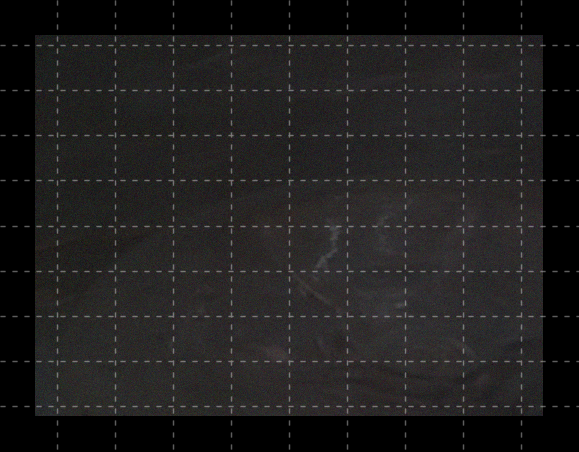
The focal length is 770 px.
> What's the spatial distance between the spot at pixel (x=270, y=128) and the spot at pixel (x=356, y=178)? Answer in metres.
~0.020 m
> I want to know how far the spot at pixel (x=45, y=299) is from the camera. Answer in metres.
~0.137 m
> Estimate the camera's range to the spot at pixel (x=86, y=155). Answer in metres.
~0.134 m
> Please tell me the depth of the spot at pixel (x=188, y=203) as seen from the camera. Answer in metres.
~0.141 m
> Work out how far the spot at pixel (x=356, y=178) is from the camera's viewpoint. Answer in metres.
~0.150 m
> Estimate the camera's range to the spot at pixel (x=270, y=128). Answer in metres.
~0.143 m
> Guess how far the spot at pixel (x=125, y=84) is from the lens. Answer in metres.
~0.134 m
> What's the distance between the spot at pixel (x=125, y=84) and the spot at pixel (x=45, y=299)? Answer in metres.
~0.039 m
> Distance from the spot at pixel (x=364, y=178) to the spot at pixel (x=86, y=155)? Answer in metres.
~0.051 m
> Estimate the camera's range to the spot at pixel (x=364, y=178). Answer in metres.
~0.150 m
